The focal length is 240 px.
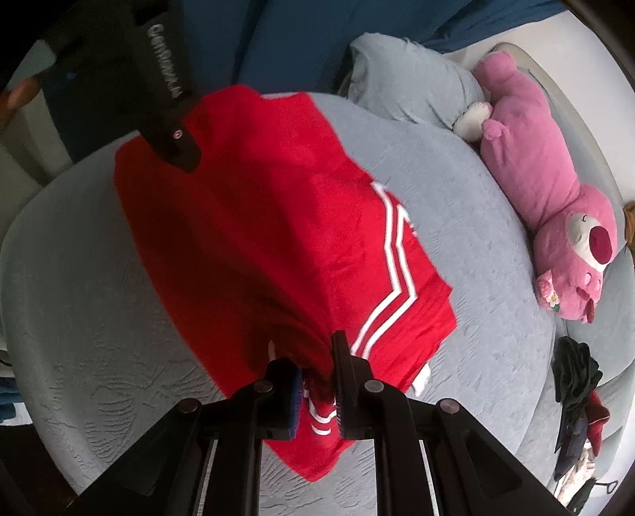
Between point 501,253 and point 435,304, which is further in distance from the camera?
point 501,253

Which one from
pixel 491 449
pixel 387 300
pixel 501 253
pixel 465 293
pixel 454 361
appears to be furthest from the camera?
pixel 501 253

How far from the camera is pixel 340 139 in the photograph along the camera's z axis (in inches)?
13.17

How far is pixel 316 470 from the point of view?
5.17 inches

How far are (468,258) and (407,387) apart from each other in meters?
0.230

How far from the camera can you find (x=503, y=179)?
18.98 inches

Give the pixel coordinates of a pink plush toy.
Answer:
(556, 206)

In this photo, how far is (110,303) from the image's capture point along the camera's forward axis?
0.516ft

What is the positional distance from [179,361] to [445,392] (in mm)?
267

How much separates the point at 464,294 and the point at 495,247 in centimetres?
17.6

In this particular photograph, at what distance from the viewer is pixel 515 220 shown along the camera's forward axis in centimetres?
47.6

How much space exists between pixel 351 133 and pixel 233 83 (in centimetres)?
23.0

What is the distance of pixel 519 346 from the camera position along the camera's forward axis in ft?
1.034

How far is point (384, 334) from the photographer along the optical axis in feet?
0.643

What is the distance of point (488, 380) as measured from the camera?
258 millimetres

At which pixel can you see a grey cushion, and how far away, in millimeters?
[405, 91], 398 millimeters

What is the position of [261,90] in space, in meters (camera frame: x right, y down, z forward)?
(-0.102, -0.344, 0.353)

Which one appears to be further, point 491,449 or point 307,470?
point 307,470

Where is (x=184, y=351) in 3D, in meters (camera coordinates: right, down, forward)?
(-0.102, 0.058, 0.166)
